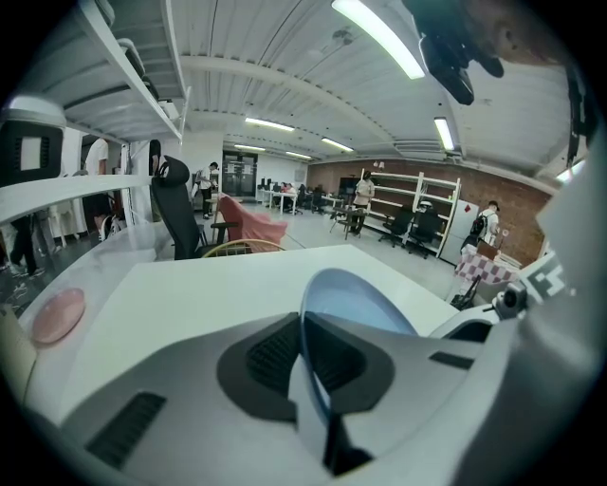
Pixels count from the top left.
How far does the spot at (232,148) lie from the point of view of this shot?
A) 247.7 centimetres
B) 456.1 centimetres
B
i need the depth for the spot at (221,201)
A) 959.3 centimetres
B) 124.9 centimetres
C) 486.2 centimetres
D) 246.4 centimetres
B
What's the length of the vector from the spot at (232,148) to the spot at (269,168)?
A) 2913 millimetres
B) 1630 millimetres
B
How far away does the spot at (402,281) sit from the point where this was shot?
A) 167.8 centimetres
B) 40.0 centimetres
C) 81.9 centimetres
B
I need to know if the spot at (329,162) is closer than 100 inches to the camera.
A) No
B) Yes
A
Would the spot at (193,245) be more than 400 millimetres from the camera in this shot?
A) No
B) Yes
B
